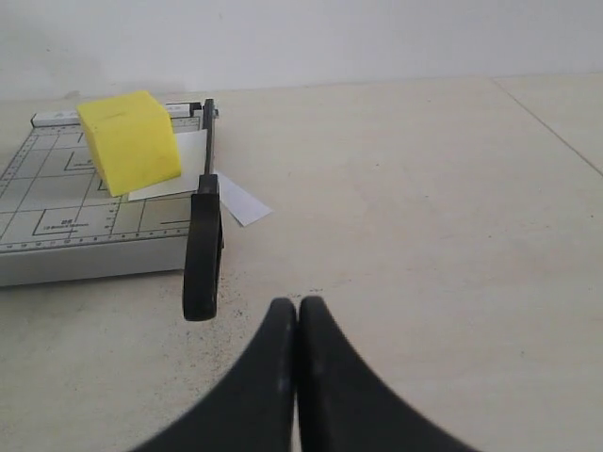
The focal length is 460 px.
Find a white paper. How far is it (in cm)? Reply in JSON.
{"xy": [243, 206], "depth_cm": 44.1}
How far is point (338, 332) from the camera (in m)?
0.098
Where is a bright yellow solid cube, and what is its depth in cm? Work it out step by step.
Position in the image: (128, 131)
Edge pixels: (117, 96), (147, 185)
Apparent size = √((147 − 117)² + (185 − 96)²) = 94 px
Physical size ≈ 8.2 cm
Distance from the camera = focal length × physical size / apparent size = 460 × 8.2 / 94 = 40.1 cm
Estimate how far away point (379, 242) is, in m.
0.397
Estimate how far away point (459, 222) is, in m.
0.417
